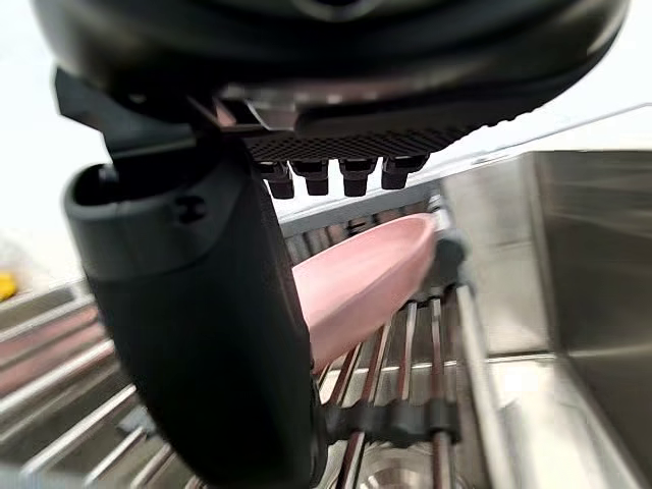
Prompt: Checking: how far is the spot at x=292, y=155 from my camera right now?
A. 8 cm
B. 11 cm
C. 15 cm
Response: A

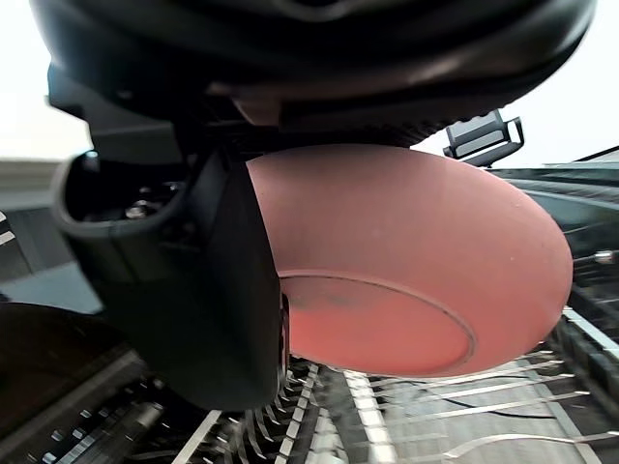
Prompt: Checking: how far is the spot at x=270, y=284 from my camera right now?
A. 24 cm
B. 14 cm
C. 8 cm
D. 40 cm
Response: C

